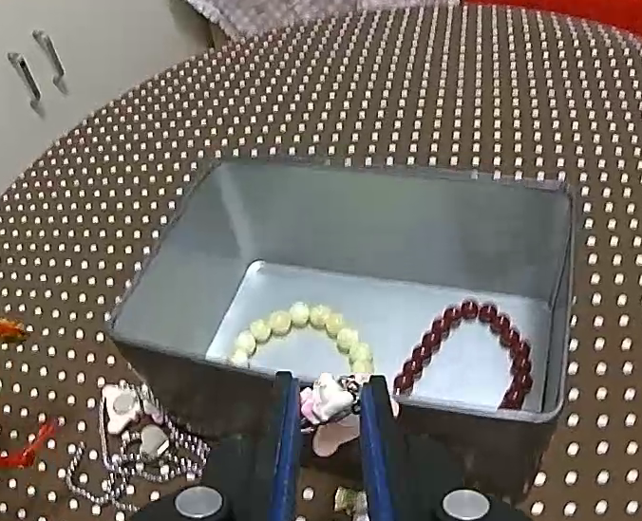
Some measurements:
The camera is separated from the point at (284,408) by 108 millimetres.
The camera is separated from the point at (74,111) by 945 millimetres.
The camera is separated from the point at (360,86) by 385 millimetres.
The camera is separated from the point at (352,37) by 436 millimetres.
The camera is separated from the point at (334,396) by 130 millimetres.
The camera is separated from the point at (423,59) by 396 millimetres.
